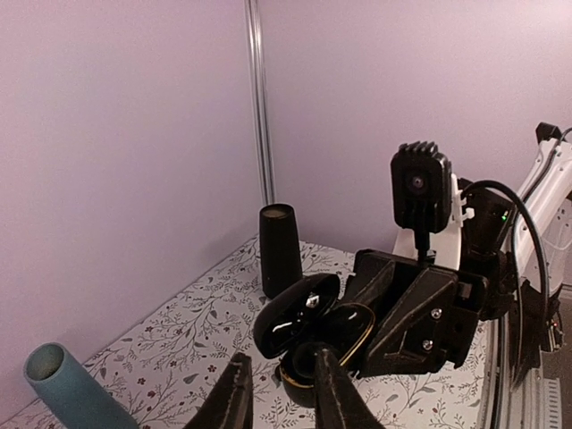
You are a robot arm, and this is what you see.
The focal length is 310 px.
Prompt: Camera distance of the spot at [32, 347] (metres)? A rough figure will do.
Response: Looking through the camera, the spot at [32, 347] is about 0.40 metres away.

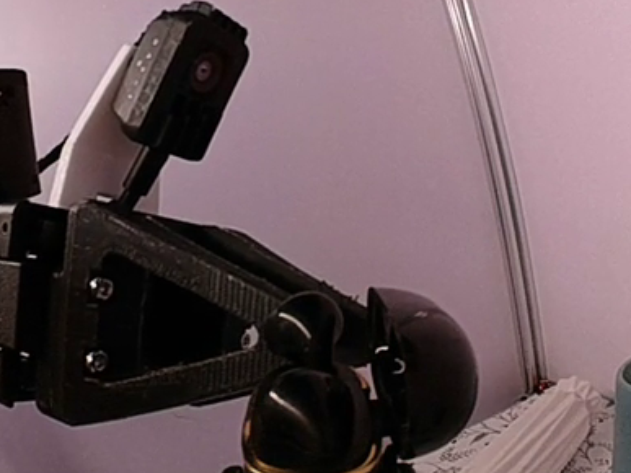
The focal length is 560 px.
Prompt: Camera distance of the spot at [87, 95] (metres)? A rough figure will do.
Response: Looking through the camera, the spot at [87, 95] is about 0.63 metres away.

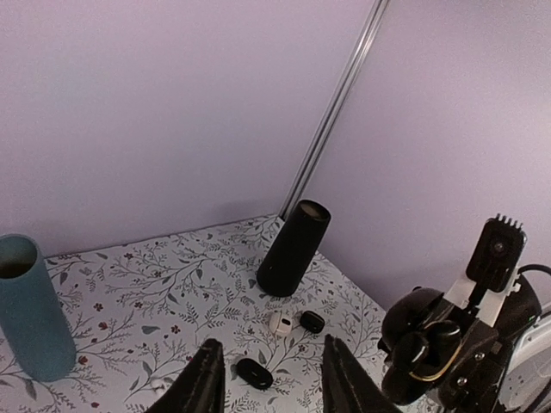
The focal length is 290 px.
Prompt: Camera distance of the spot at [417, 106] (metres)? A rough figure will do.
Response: Looking through the camera, the spot at [417, 106] is about 0.65 metres away.

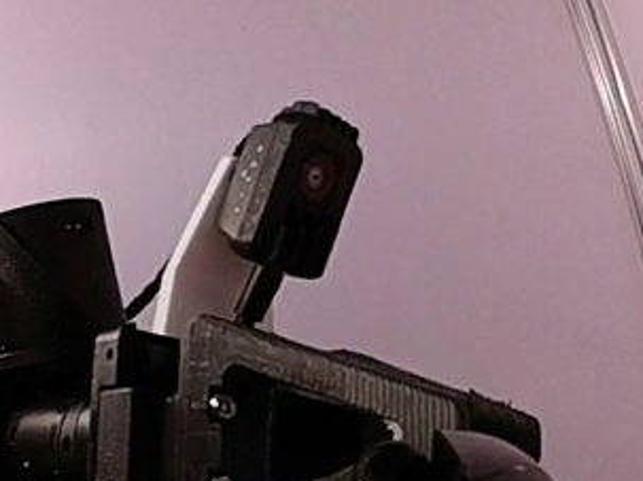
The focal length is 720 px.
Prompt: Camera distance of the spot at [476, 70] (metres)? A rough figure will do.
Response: Looking through the camera, the spot at [476, 70] is about 0.76 metres away.

